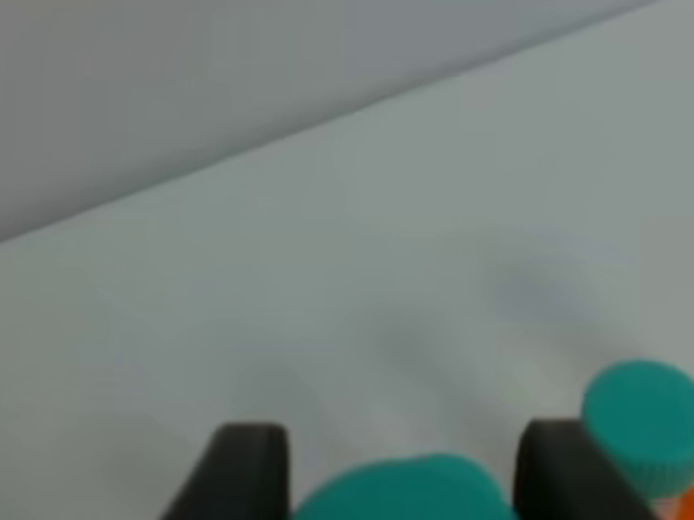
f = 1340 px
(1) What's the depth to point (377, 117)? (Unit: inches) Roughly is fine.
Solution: 19 in
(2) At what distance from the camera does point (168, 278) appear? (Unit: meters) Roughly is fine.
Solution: 0.42 m
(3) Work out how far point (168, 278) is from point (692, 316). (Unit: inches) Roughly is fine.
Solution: 6 in
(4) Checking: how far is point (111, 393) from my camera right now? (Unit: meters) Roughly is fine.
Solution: 0.39 m
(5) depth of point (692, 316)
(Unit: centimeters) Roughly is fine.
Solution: 41 cm
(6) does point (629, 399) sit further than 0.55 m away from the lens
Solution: no
